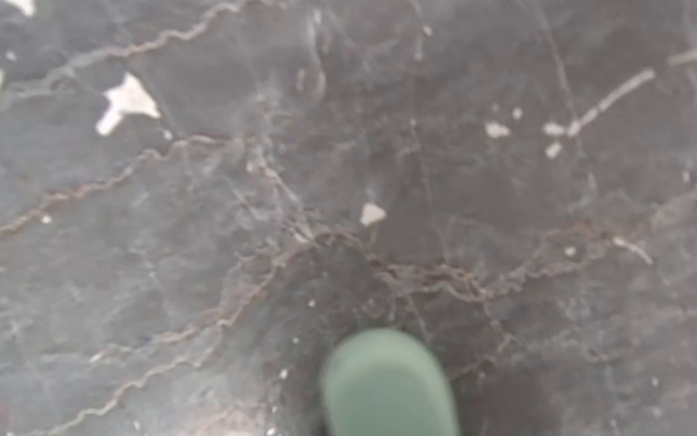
- Depth estimate for the surface at 144,100, please. Measure in mm.
= 88
- I need the actual distance from the surface at 113,317 to the surface at 692,27, not the on-screen one. Measure in mm.
= 114
- If I'm looking through this camera, how far away is the surface at 113,317, in mm?
= 93
- What is the distance between the camera and the surface at 692,27, in mm?
= 75
- Estimate the distance from the camera to the surface at 222,427. Measure in mm.
= 94
- how far away is the surface at 222,427 from the surface at 123,373
Measure in mm.
= 20
- Let me know the depth of the surface at 449,142. Measure in mm.
= 83
